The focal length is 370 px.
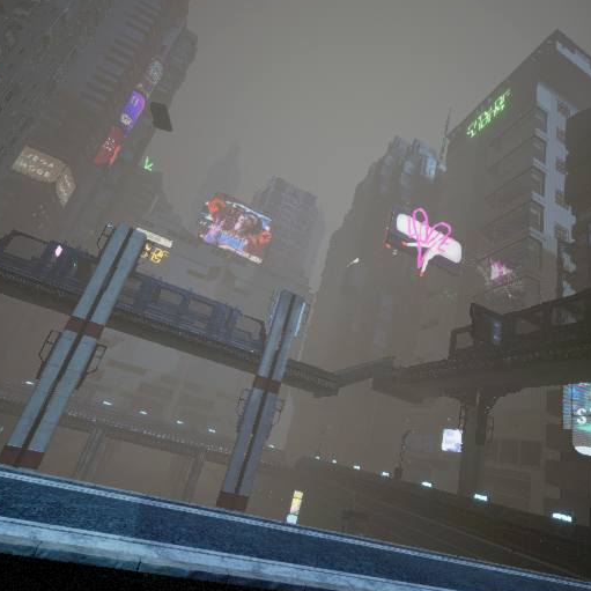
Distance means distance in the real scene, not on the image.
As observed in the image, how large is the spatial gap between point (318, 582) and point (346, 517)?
28.9 meters

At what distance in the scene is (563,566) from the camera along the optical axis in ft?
54.3

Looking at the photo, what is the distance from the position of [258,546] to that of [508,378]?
26536 millimetres

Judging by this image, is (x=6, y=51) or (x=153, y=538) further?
(x=6, y=51)

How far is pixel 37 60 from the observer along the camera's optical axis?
59.2 m

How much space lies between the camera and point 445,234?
59.3 meters

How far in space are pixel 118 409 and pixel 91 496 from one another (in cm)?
6214

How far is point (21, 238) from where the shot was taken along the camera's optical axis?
75.0m

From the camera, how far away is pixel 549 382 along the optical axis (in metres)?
25.5

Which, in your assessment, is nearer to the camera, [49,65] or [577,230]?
[577,230]

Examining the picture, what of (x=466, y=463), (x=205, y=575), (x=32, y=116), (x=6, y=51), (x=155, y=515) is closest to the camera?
(x=205, y=575)

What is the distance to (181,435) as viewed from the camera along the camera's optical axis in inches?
2524

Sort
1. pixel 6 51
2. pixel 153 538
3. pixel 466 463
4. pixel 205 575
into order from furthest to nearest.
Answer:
1. pixel 6 51
2. pixel 466 463
3. pixel 153 538
4. pixel 205 575

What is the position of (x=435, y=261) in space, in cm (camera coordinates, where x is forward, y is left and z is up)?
(5677, -2192, 498)

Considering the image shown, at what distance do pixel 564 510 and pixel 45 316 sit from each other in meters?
93.8

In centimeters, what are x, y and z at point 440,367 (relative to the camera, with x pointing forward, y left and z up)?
(3140, -1280, -641)

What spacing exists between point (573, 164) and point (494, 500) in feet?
122

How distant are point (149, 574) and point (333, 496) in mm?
38288

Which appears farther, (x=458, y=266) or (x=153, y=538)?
(x=458, y=266)

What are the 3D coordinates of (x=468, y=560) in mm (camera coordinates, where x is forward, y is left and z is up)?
(11340, -5797, -8851)

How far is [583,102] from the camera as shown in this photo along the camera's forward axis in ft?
202

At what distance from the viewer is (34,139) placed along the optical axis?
80733 mm

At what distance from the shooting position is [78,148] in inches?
3354
